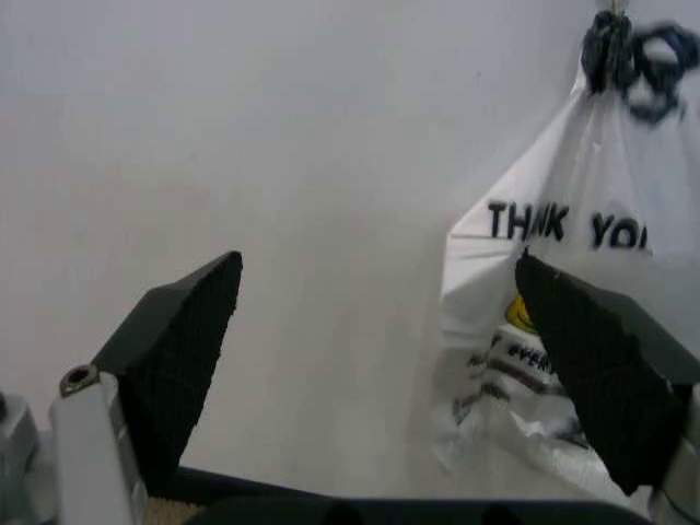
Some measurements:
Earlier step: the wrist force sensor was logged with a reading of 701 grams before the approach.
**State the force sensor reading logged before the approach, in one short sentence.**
The logged reading was 701 grams.

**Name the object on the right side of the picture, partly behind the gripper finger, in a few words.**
white plastic bag

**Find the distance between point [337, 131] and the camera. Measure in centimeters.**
42.5 centimetres

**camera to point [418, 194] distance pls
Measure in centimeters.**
44.3 centimetres

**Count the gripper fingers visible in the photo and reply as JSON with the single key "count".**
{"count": 2}

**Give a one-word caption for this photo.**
Gripper

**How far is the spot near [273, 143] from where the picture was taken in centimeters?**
42.9 centimetres

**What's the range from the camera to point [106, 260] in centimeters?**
47.0 centimetres

